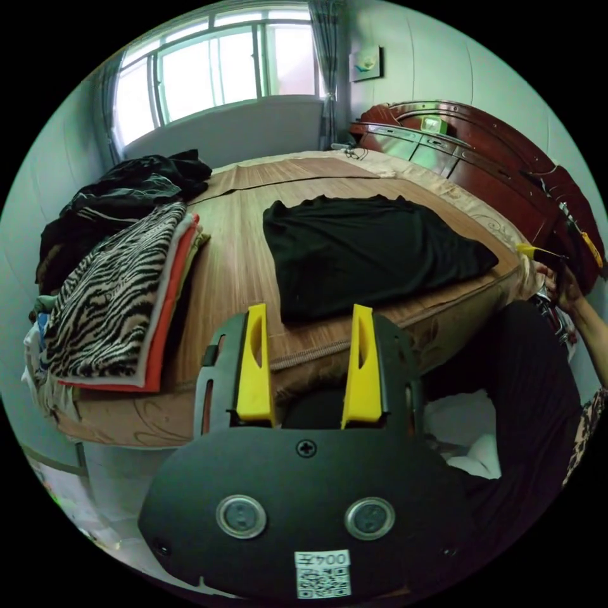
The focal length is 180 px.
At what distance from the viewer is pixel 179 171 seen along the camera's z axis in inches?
22.30

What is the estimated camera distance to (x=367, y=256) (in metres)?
0.317

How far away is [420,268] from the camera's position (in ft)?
0.980

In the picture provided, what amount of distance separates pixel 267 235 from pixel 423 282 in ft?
1.081

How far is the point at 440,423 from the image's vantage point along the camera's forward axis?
507 mm

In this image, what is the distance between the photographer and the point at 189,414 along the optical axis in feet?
0.649

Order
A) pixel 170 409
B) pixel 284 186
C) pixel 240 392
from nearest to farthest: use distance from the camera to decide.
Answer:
pixel 240 392
pixel 170 409
pixel 284 186

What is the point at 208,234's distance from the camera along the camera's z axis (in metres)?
0.397

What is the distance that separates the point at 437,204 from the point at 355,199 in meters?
0.425

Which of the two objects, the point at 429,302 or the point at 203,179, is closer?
the point at 429,302

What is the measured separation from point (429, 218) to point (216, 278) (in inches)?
23.88

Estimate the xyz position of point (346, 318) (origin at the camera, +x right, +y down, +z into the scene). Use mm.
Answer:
(54, 14, 247)

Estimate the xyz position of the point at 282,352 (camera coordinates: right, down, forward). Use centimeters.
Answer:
(-3.1, 5.5, 21.9)

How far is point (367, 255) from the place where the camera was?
12.58 inches

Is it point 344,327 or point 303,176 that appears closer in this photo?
point 344,327

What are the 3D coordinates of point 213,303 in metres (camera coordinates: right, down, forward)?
(-0.156, -0.008, 0.273)

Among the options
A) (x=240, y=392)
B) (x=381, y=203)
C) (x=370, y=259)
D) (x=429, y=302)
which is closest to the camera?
(x=240, y=392)

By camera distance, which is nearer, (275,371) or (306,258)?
(275,371)

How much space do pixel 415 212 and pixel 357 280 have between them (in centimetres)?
38.5

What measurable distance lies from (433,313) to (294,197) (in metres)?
0.541

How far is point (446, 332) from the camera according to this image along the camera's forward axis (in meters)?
0.263

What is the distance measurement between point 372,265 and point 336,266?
0.066 m

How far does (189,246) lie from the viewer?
30.7 centimetres
